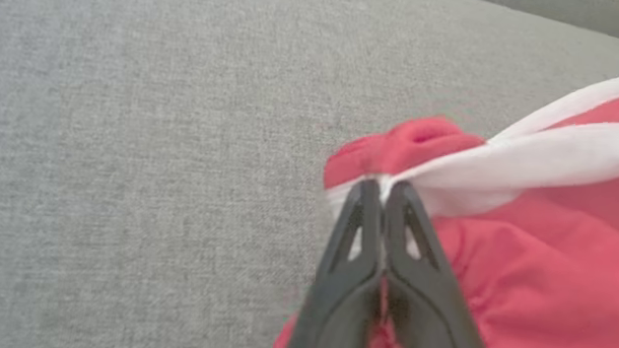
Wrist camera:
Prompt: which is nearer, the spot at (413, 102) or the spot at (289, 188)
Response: spot at (289, 188)

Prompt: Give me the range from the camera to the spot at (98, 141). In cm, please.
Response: 16.5

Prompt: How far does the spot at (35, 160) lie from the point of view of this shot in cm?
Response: 15.6

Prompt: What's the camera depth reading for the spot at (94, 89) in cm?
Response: 17.8

